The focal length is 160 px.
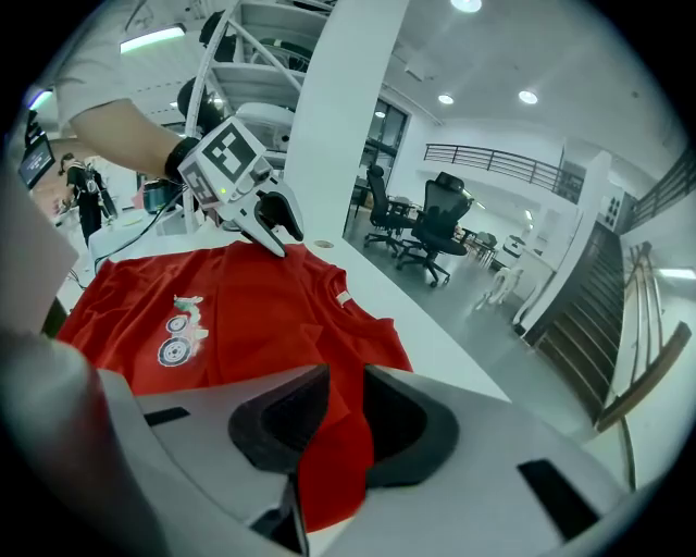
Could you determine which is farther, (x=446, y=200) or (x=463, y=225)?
(x=463, y=225)

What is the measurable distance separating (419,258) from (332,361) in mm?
1916

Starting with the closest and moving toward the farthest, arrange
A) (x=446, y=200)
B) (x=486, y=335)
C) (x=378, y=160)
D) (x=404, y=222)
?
(x=486, y=335) < (x=446, y=200) < (x=404, y=222) < (x=378, y=160)

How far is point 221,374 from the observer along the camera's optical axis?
0.328ft

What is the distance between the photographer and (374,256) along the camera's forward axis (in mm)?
1938

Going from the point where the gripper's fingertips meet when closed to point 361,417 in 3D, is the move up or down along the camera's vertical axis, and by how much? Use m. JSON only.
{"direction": "down", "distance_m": 0.062}

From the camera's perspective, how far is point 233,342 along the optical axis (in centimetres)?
11.8

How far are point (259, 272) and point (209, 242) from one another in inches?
10.66

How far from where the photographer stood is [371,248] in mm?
2124

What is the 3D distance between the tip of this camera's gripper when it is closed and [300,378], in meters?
0.031

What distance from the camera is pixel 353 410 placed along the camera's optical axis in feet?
0.401

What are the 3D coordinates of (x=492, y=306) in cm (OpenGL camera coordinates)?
(176.7, -27.4, -161.8)

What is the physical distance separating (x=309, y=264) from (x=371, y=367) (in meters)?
0.258

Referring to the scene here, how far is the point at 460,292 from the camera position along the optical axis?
5.605 ft

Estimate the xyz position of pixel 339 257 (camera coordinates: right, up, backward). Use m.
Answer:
(-0.020, 0.068, -0.414)

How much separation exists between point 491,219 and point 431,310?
486.2cm

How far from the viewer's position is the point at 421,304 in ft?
4.352

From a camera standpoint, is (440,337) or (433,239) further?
(433,239)

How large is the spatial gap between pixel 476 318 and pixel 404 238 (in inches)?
58.84

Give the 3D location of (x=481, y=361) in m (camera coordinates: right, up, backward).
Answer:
(0.931, -0.544, -0.893)

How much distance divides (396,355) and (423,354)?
56 mm

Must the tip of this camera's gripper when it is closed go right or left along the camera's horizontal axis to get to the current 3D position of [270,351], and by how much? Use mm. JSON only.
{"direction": "left", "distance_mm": 57}

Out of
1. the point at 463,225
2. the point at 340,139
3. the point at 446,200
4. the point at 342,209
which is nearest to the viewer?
the point at 340,139

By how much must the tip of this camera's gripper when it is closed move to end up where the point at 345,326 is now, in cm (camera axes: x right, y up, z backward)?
(0.4, -0.4, -10.5)

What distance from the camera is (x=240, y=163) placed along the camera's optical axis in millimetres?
142

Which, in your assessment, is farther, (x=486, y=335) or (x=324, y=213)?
(x=486, y=335)

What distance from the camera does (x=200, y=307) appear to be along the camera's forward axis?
0.567 ft
